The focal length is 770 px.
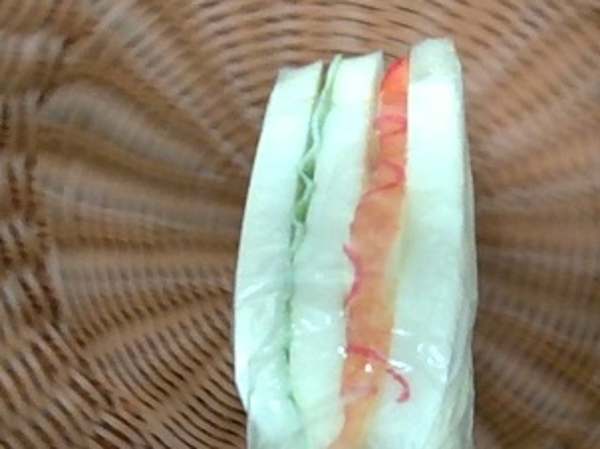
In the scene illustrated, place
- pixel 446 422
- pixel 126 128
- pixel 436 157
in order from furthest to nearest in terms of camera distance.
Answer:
pixel 126 128
pixel 436 157
pixel 446 422

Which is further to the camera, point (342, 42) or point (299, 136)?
point (342, 42)

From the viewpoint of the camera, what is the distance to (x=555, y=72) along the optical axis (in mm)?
239

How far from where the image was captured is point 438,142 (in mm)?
175

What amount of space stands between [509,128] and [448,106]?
71mm

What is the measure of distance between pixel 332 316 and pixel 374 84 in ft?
0.205

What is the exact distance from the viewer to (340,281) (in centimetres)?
16.1

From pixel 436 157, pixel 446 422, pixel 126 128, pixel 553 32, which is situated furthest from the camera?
pixel 126 128

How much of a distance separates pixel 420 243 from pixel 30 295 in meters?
0.179

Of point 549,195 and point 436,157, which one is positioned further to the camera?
point 549,195

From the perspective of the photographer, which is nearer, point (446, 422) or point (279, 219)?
point (446, 422)

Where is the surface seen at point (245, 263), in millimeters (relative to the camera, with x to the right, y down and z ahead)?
(-11, 9, 171)

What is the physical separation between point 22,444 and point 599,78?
23.0cm

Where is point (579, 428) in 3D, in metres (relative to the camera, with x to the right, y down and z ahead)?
(0.097, 0.071, 0.256)

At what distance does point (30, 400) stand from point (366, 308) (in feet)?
0.563

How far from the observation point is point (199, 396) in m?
0.288

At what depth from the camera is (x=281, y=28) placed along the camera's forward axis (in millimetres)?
255

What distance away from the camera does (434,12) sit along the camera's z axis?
243 mm

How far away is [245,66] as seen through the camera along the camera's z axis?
260mm

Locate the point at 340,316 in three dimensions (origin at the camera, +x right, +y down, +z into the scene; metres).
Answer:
(0.009, 0.019, 0.157)

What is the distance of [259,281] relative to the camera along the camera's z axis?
16.7cm

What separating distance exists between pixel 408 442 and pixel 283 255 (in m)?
0.049

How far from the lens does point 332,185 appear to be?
6.84 inches
